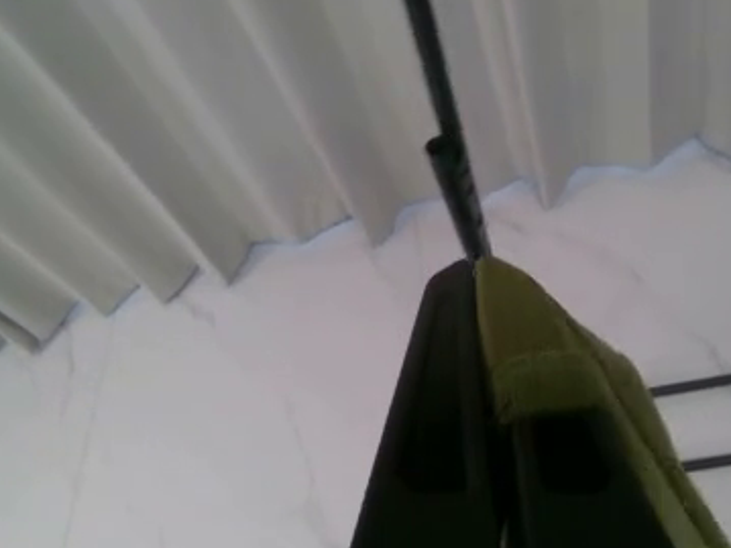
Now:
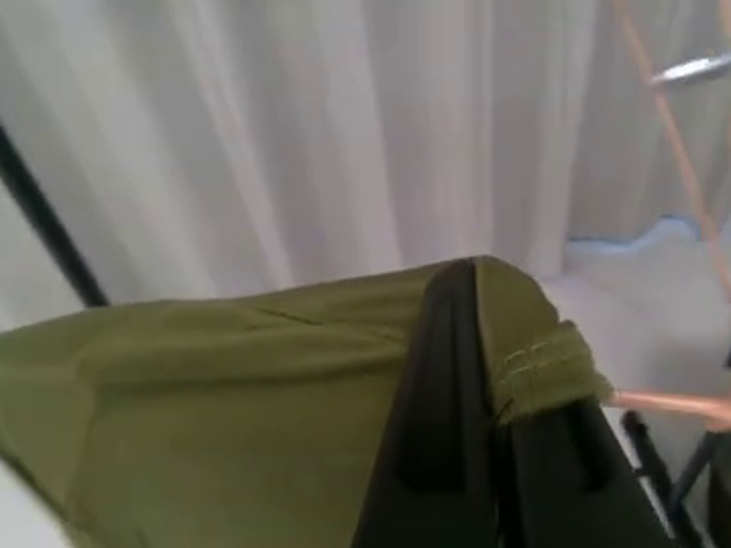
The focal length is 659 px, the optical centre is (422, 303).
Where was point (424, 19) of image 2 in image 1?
out of view
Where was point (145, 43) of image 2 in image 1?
out of view
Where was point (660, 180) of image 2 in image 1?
out of view
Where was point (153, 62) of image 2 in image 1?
out of view
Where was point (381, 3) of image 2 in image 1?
out of view
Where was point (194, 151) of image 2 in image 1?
[449, 5]
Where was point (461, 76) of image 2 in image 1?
out of view
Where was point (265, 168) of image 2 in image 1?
[521, 17]
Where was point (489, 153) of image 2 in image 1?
out of view
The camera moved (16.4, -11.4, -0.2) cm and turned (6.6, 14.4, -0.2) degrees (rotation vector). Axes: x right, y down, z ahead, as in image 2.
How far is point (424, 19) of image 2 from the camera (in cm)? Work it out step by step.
In image 1: out of view, so can't triangulate
Estimated depth ≈ 109.8 cm
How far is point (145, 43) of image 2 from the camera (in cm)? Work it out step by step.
In image 1: out of view, so can't triangulate
Estimated depth ≈ 100.1 cm
